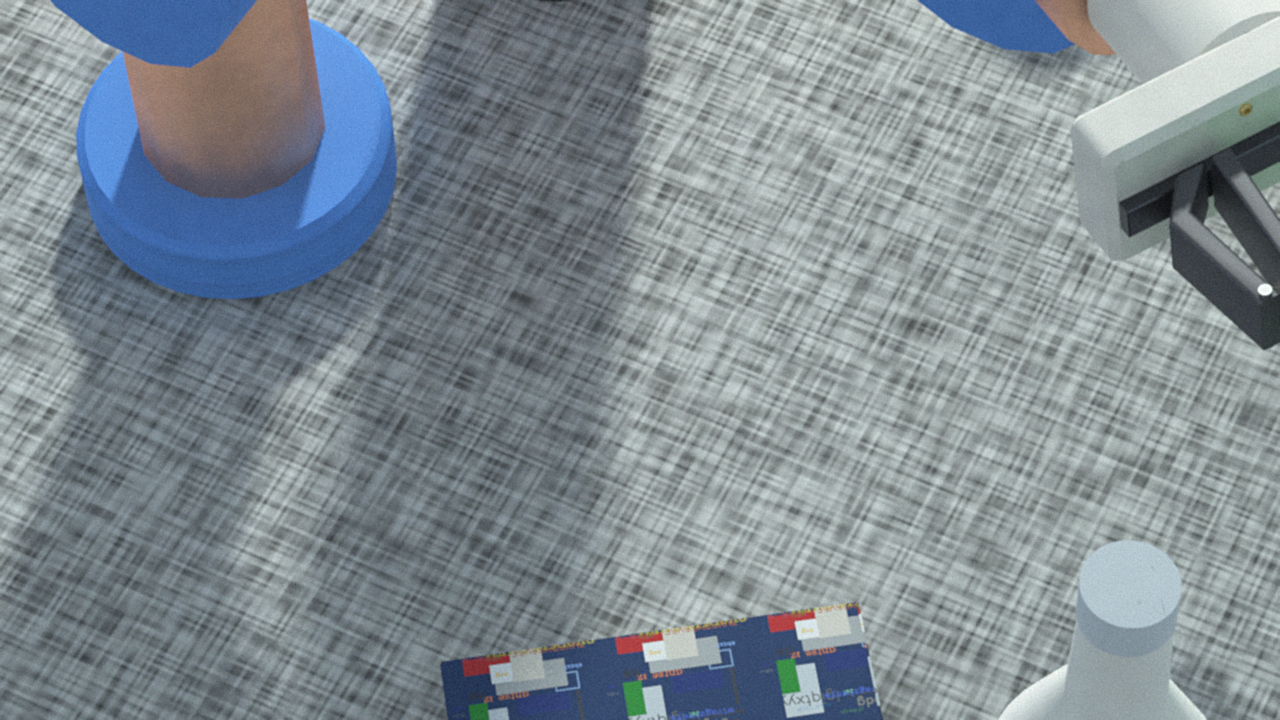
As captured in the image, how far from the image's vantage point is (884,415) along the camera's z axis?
1.608 metres

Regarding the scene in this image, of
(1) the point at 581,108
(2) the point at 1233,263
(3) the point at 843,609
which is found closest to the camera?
(2) the point at 1233,263

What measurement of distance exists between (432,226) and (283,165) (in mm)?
72

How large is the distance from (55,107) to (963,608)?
0.438 metres

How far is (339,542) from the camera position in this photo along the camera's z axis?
1583mm

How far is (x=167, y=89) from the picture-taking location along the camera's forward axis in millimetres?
1581

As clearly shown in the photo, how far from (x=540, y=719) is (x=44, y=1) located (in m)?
0.421

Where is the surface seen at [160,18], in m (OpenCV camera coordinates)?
(-0.175, -0.124, 1.508)

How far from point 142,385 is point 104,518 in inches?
2.45

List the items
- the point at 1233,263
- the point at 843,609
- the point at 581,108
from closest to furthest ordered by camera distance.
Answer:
1. the point at 1233,263
2. the point at 843,609
3. the point at 581,108

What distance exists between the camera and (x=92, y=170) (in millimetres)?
1642

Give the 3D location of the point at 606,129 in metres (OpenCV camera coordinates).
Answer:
(-0.014, -0.094, 1.690)

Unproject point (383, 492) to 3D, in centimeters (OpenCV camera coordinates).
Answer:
(-9.9, 5.1, 159.5)

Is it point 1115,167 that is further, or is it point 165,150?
point 165,150

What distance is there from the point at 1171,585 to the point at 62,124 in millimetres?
646

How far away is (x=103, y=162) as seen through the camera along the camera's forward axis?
1644 mm

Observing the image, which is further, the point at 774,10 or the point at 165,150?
the point at 774,10

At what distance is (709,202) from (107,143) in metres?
0.242

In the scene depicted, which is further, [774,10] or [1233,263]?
[774,10]

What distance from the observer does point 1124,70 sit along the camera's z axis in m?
1.699

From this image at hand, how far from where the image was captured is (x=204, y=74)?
5.140 feet

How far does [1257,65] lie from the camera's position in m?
1.377

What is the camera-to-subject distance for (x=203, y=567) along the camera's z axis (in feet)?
5.179
